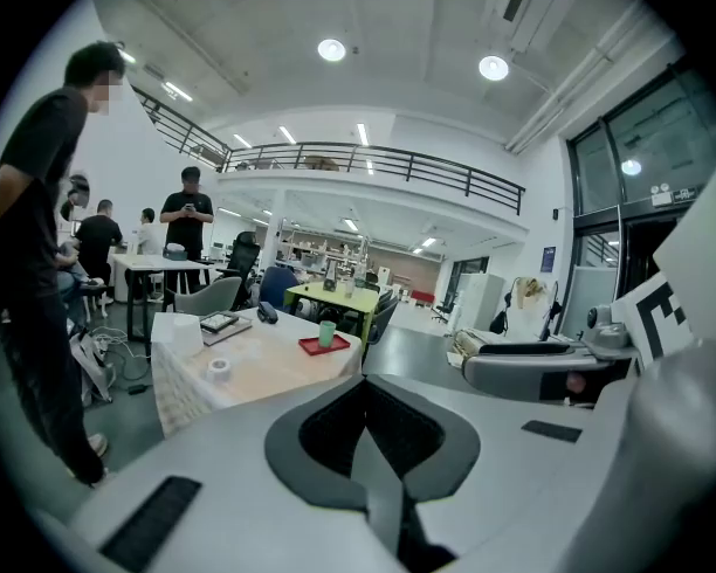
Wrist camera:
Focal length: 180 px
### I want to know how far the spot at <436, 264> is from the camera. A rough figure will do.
5.3 m

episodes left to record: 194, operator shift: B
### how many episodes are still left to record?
There are 194 episodes left to record.

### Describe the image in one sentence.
A fisheye gripper view of a bright two-level workshop or office, with a cloth-covered table nearby, a green table and chairs behind it, several people on the left, and a railed mezzanine above.

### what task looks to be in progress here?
No clear task is under way; the gripper is empty and facing a table with a few items on it.

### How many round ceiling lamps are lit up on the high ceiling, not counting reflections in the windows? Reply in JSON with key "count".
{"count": 2}

